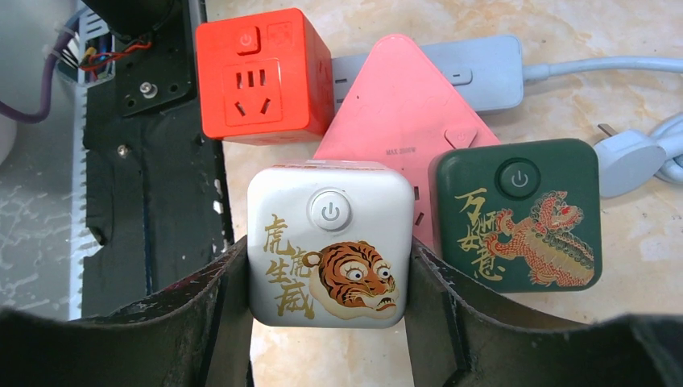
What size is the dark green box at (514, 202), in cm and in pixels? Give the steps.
Actual span ~ 5.4 cm
Edges: (512, 144), (519, 292)
Span in pixels = sqrt((519 - 512)**2 + (292 - 144)**2) = 148 px
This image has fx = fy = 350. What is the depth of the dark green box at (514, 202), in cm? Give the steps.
Depth = focal length * actual span / span in pixels = 350 * 5.4 / 148 = 12.8 cm
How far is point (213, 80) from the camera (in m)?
0.177
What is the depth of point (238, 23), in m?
0.173
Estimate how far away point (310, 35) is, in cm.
17.7
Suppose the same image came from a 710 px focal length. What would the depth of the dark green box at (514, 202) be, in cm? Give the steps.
Depth = focal length * actual span / span in pixels = 710 * 5.4 / 148 = 25.9 cm
